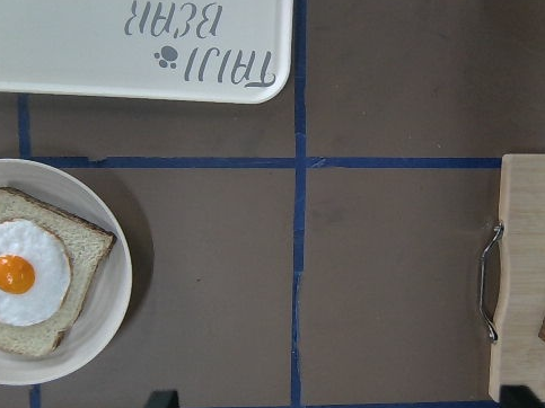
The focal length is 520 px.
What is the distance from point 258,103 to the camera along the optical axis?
1.549 ft

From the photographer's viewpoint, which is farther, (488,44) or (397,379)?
(397,379)

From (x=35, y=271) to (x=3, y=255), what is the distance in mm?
29

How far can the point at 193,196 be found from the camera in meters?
0.480

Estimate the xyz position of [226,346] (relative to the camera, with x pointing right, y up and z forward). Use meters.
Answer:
(-0.043, -0.134, 0.495)

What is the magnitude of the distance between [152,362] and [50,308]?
104 mm

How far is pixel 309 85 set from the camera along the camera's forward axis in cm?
47.1

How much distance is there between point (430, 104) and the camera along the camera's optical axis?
1.556ft

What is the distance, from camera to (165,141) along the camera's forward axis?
0.475 metres

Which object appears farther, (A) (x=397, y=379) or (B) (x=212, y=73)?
(A) (x=397, y=379)

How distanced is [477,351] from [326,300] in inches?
6.18

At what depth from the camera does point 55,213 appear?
1.506ft

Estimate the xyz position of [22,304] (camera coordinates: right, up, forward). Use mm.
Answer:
(-216, -87, 462)

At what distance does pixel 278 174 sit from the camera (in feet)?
1.571

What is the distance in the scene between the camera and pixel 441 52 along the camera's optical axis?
47.0 cm

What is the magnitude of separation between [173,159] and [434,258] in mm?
259

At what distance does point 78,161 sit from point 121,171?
38 mm

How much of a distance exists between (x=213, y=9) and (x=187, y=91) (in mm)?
75

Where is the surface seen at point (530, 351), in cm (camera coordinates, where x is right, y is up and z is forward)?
(24.5, -14.0, 48.5)

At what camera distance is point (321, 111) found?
474mm

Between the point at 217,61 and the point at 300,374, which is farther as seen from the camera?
the point at 300,374
